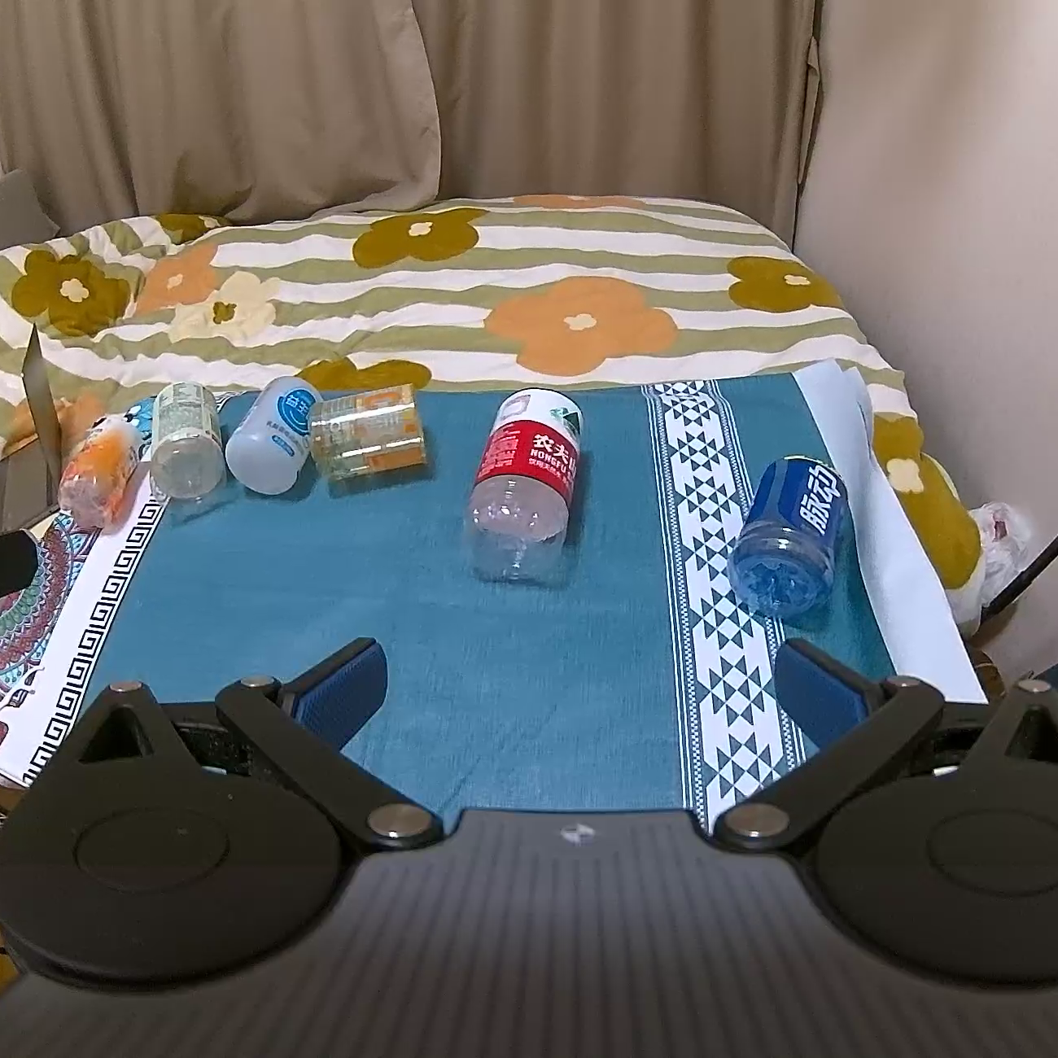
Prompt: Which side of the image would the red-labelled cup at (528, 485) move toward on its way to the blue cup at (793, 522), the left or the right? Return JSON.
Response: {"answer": "right"}

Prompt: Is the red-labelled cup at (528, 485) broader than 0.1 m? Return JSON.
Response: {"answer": false}

